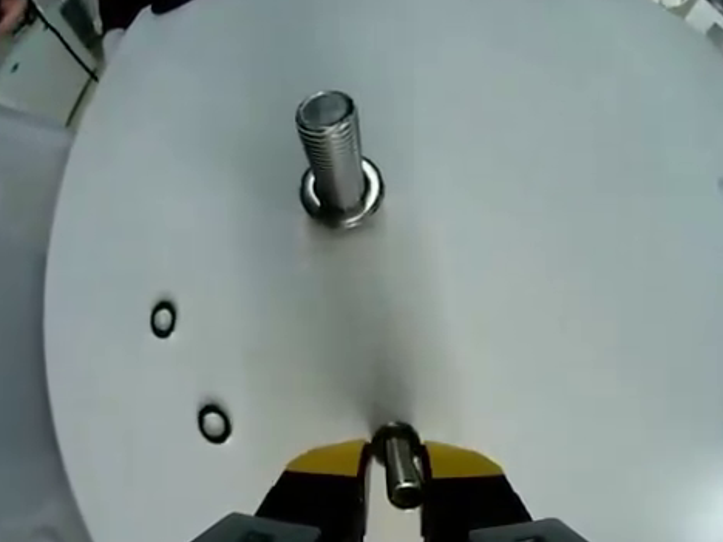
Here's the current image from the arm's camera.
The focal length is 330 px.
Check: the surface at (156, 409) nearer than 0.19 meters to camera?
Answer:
Yes.
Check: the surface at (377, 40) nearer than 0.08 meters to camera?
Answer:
No.
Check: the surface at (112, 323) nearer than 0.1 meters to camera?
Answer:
No.
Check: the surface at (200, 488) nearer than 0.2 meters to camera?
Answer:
Yes.
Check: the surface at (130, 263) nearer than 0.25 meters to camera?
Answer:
Yes.
